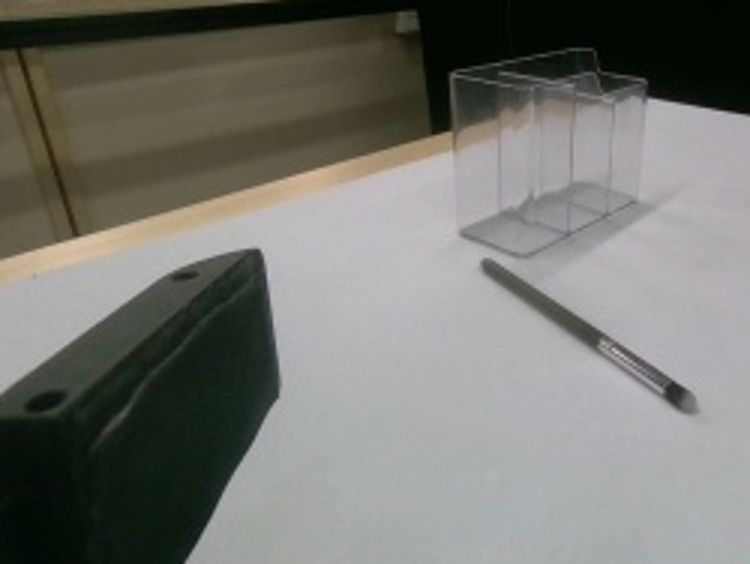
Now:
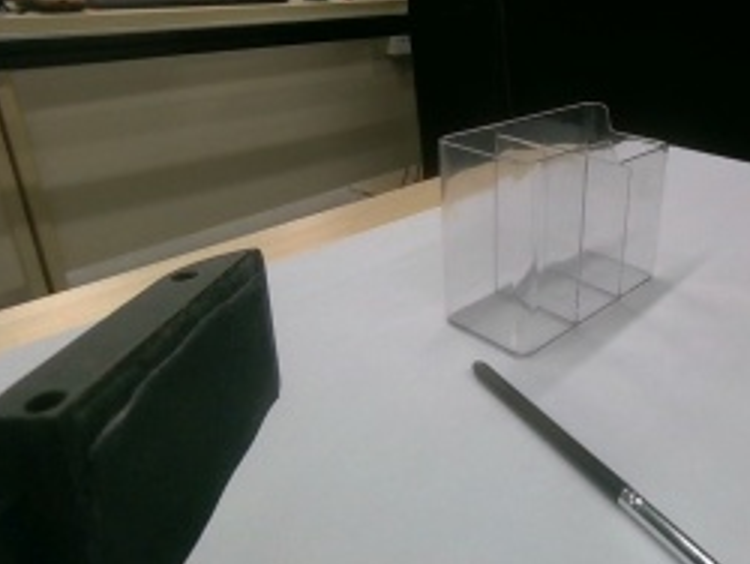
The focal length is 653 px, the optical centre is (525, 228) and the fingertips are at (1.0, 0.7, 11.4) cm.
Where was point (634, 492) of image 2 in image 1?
[611, 340]
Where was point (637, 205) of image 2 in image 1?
[622, 140]
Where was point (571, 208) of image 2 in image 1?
[563, 143]
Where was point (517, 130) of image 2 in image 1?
[517, 69]
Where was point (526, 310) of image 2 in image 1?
[525, 225]
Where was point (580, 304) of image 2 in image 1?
[572, 220]
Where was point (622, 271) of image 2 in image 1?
[610, 197]
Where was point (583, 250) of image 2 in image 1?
[574, 181]
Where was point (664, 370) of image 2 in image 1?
[643, 266]
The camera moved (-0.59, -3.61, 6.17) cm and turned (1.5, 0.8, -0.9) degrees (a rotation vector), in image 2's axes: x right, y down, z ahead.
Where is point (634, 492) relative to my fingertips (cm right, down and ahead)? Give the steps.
Match in image 1: (611, 340)
Lens distortion: small
Corrected for the turn = (611, 340) rotated by (-1.5, -0.8, 0.9) degrees = (600, 359)
Disparity in y = 359 - 492 = -133 px
Pixels from centre = 359 - 228 = 131 px
Depth = (focal length * move down - pixels from centre * move ahead) / disparity = (653 * (-3.61) - 131 * 6.17) / (-133) = (-2357.33 - 808.27) / (-133) = -3165.6 / (-133) = 23.8 cm
Right of the camera = (x - centre x) * depth / focal length = (634 - 525) * 23.8 / 653 = 4.0 cm
Down from the camera = (y - centre y) * depth / focal length = (492 - 228) * 23.8 / 653 = 9.6 cm
From the fingertips = (right, down, depth) - fingertips = (4.0, 9.6, 23.8) - (1.0, 0.7, 11.4) = (3.0, 8.9, 12.4) cm
Between the fingers? no
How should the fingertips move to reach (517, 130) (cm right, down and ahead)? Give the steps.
Match in image 1: (517, 69)
Lens distortion: small
Corrected for the turn = (517, 69) rotated by (-1.5, -0.8, 0.9) degrees = (510, 87)
Disparity in y = 87 - 130 = -43 px
Pixels from centre = 87 - 228 = -141 px
Depth = (focal length * move down - pixels from centre * move ahead) / disparity = (653 * (-3.61) - (-141) * 6.17) / (-43) = (-2357.33 - (-869.97)) / (-43) = -1487.36 / (-43) = 34.6 cm
Right of the camera = (x - centre x) * depth / focal length = (517 - 525) * 34.6 / 653 = -0.4 cm
Down from the camera = (y - centre y) * depth / focal length = (130 - 228) * 34.6 / 653 = -5.2 cm
From the fingertips = (right, down, depth) - fingertips = (-0.4, -5.2, 34.6) - (1.0, 0.7, 11.4) = (-1.4, -5.9, 23.2) cm
Between the fingers? no
